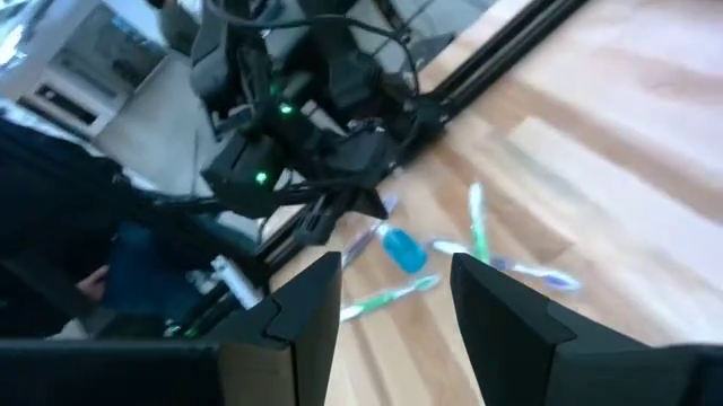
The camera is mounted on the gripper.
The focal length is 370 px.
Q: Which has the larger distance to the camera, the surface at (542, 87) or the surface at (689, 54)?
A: surface at (542, 87)
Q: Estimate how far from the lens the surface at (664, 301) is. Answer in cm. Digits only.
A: 30.8
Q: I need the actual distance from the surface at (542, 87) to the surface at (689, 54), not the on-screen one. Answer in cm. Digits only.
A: 15.4
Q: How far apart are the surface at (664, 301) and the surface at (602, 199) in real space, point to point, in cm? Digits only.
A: 11.6
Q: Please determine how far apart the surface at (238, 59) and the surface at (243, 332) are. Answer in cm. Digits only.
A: 32.7
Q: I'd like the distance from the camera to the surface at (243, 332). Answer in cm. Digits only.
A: 6.1
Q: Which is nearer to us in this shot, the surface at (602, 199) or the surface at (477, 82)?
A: surface at (602, 199)
